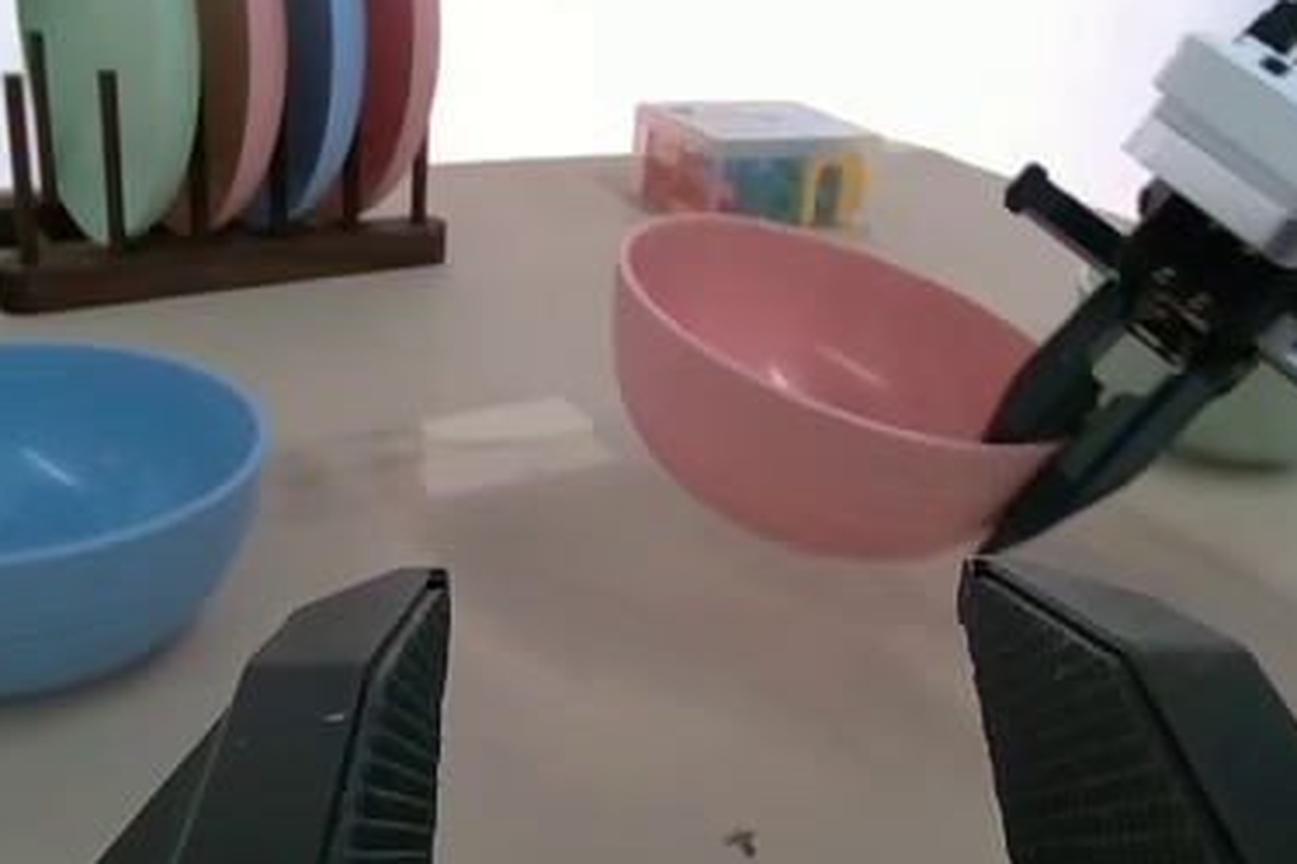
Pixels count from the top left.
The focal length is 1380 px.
Looking at the picture, what's the actual width of the pink bowl near (858, 432)?
Answer:
Just about 0.121 m.
